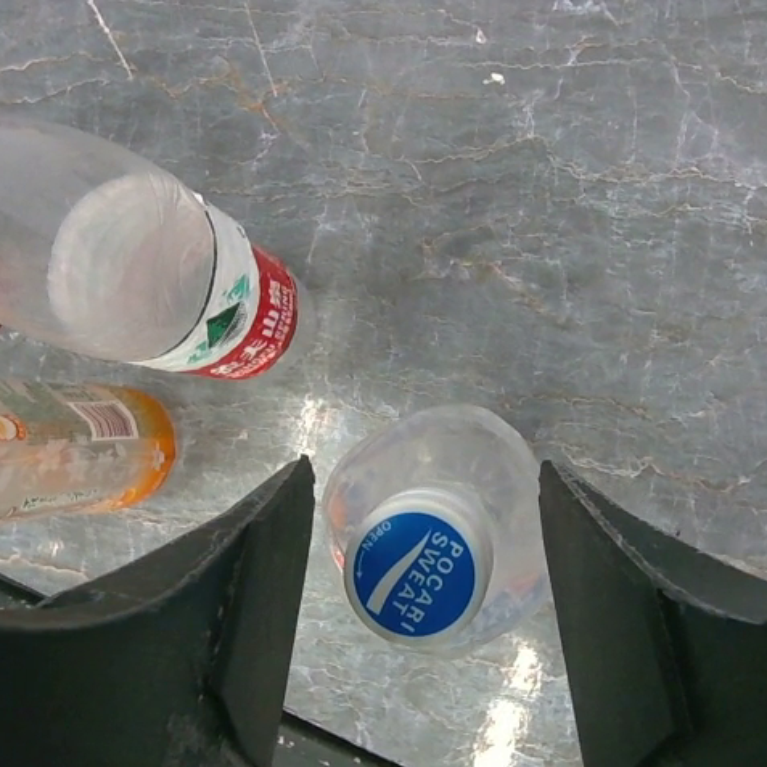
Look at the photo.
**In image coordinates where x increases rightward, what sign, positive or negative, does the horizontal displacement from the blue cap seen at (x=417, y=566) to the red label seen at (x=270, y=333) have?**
Negative.

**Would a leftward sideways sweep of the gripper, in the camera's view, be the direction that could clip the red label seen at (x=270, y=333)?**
Yes.

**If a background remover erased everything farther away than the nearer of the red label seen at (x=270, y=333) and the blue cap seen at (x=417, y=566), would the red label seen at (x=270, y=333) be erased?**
Yes.

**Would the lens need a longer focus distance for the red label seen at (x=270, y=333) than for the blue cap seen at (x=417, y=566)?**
Yes.

